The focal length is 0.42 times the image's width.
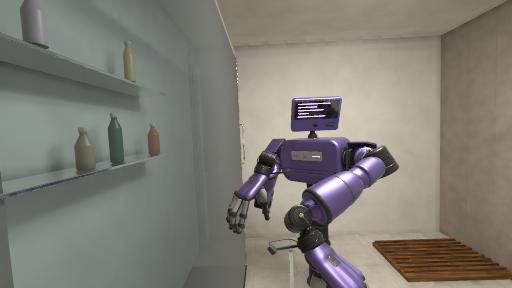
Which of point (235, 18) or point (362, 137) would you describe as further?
point (362, 137)

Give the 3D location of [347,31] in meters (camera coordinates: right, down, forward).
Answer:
(1.078, -1.325, 2.667)

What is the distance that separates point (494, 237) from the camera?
92.12 inches

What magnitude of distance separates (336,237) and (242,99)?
2.242m

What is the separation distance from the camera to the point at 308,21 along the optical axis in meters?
2.373

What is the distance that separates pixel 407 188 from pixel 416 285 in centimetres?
132.0

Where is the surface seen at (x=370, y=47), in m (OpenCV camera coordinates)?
(1.488, -1.254, 2.941)

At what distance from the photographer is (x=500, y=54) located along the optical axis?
2.208 m

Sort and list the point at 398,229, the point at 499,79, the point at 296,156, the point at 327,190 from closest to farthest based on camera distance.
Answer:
1. the point at 327,190
2. the point at 296,156
3. the point at 499,79
4. the point at 398,229

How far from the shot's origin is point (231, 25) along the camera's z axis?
2.388 m

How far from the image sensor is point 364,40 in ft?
9.637

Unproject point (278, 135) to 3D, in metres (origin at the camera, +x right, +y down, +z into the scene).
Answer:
(0.302, -0.114, 3.040)

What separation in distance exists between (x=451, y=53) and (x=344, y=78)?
1.268 metres

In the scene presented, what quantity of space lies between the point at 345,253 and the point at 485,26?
2.846m

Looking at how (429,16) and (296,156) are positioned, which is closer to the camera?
(296,156)

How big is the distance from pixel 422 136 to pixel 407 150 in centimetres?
26.5

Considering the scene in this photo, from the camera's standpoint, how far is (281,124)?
3030 millimetres

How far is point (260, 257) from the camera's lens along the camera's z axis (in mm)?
2648

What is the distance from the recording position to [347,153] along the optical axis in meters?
1.461

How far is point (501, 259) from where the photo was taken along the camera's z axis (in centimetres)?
227.9

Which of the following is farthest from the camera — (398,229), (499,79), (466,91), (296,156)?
(398,229)

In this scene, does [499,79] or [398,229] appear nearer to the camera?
[499,79]

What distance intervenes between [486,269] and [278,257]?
2005 mm
